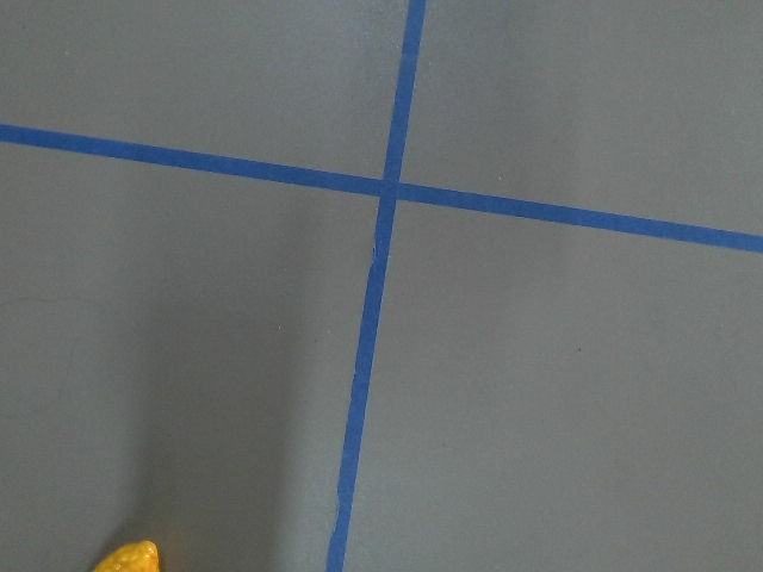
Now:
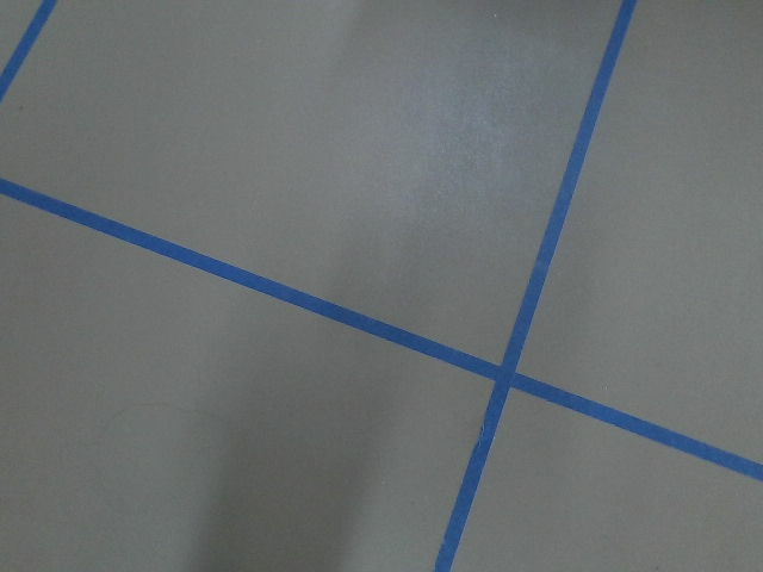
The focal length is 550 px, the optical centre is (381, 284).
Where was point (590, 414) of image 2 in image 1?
[486, 210]
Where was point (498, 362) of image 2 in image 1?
[381, 177]
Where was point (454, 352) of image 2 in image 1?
[330, 175]
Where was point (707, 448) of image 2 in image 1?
[614, 220]
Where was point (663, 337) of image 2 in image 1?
[553, 112]
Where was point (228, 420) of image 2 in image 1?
[101, 298]
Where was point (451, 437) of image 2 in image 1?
[343, 266]
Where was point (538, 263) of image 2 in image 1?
[404, 58]
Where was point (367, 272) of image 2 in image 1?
[216, 106]
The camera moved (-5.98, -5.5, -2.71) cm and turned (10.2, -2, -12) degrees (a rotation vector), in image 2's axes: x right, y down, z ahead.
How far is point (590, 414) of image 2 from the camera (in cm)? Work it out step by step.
Same point in image 1: (486, 210)
Lens distortion: small
With the camera's turn undone = (486, 210) rotated by (-10.2, 2, 12) degrees = (508, 333)
Parallax in x = 508 - 590 = -82 px
Pixels from centre = 508 - 381 = 127 px
Depth = (focal length × move right - pixels from centre × move ahead) / parallax = (550 × (-5.98) - 127 × (-2.71)) / (-82) = (-3289 - (-344.17)) / (-82) = -2944.83 / (-82) = 35.9 cm
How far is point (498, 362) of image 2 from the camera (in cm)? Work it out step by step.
Same point in image 1: (381, 177)
Lens distortion: small
With the camera's turn undone = (381, 177) rotated by (-10.2, 2, 12) degrees = (412, 280)
Parallax in x = 412 - 498 = -86 px
Pixels from centre = 412 - 381 = 31 px
Depth = (focal length × move right - pixels from centre × move ahead) / parallax = (550 × (-5.98) - 31 × (-2.71)) / (-86) = (-3289 - (-84.01)) / (-86) = -3204.99 / (-86) = 37.3 cm
